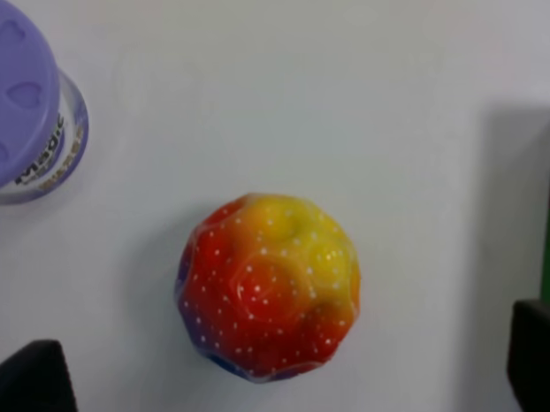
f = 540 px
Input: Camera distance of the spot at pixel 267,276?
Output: Approximately 16.4 cm
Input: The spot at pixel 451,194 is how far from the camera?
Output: Approximately 23.0 cm
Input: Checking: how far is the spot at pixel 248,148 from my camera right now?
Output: Approximately 23.6 cm
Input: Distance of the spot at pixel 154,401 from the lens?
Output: Approximately 21.7 cm
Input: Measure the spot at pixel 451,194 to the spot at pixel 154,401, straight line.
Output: Approximately 15.0 cm
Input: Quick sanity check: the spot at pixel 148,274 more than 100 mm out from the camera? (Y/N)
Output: Y
